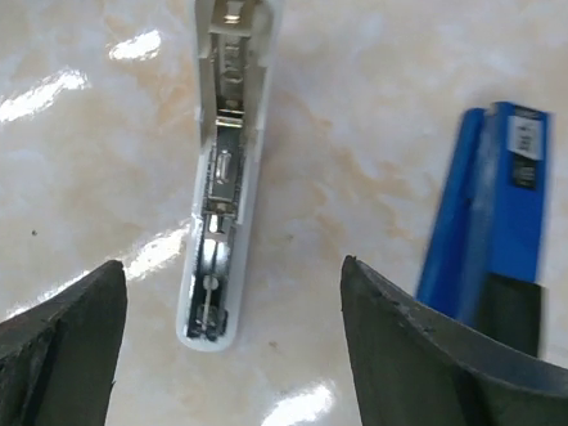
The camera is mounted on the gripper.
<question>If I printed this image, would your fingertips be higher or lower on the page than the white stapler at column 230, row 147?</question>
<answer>Lower.</answer>
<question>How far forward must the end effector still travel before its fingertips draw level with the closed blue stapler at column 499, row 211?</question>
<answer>Approximately 5.0 cm.</answer>
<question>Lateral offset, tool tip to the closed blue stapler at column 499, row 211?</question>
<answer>10.9 cm right.</answer>
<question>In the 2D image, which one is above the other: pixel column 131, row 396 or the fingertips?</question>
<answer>The fingertips.</answer>
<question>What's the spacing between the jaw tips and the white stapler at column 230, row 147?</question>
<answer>Approximately 7.8 cm.</answer>
